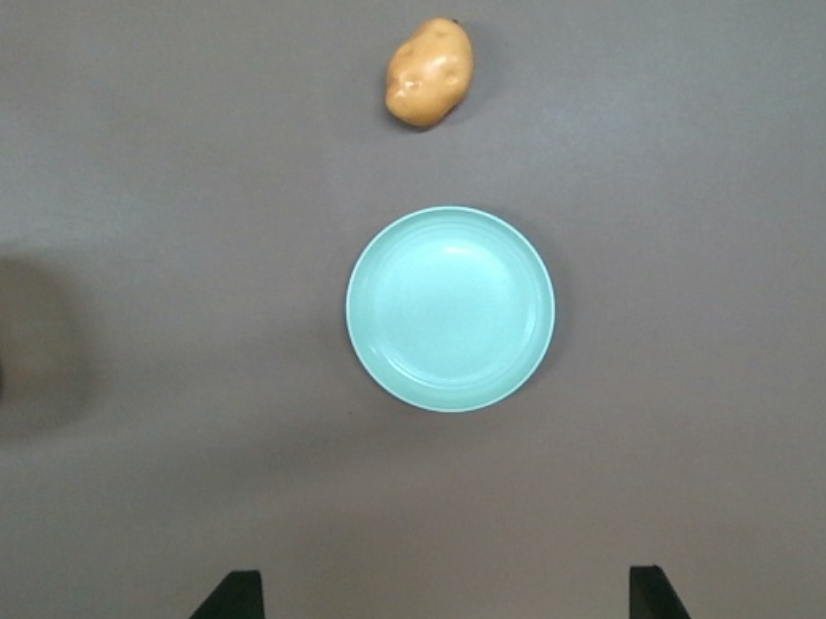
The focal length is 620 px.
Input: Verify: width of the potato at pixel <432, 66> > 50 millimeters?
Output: Yes.
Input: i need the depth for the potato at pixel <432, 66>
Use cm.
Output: Around 51.3 centimeters.
